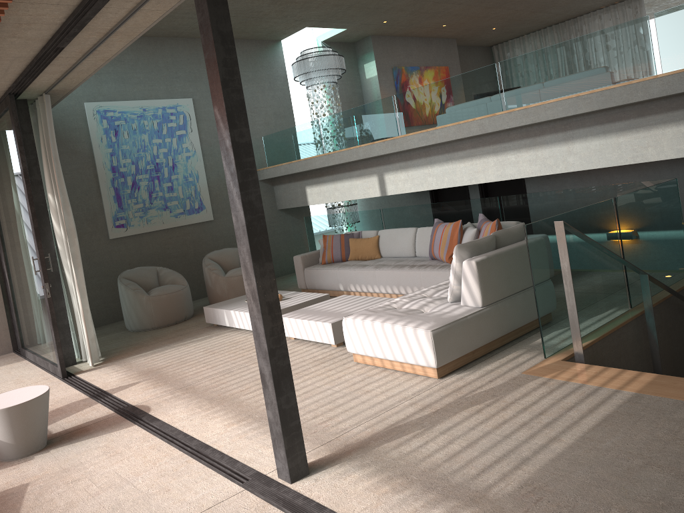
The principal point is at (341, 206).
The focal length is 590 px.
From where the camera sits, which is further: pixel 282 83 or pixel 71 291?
pixel 282 83

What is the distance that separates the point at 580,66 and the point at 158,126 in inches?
249

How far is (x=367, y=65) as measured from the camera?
1203 cm

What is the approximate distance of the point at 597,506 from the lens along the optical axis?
244 cm

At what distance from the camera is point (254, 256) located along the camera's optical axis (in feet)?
9.89

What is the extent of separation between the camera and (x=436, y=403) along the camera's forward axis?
149 inches

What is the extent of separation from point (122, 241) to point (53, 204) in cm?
261

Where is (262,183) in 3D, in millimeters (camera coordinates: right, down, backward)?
(-1417, -423, -10569)

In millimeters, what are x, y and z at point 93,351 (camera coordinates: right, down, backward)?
(-2678, 1550, -6353)

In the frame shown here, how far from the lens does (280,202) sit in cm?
1061

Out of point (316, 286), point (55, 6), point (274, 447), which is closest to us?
point (274, 447)

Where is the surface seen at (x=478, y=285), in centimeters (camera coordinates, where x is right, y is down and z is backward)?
(104, 60, -449)

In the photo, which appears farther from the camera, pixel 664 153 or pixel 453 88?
pixel 453 88

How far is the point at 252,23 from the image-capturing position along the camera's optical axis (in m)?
9.63

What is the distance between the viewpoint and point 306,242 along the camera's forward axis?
11069 millimetres

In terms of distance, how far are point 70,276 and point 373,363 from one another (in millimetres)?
3717

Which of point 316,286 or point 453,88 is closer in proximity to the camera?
point 453,88

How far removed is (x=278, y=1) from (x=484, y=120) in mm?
3913

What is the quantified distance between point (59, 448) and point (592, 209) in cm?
442

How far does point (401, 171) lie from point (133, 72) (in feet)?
14.8

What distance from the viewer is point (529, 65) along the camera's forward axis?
20.9 ft

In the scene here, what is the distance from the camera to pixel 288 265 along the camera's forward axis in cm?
1079

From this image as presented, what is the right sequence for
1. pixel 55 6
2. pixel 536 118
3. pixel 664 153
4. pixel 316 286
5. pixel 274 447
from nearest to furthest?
pixel 274 447, pixel 55 6, pixel 664 153, pixel 536 118, pixel 316 286
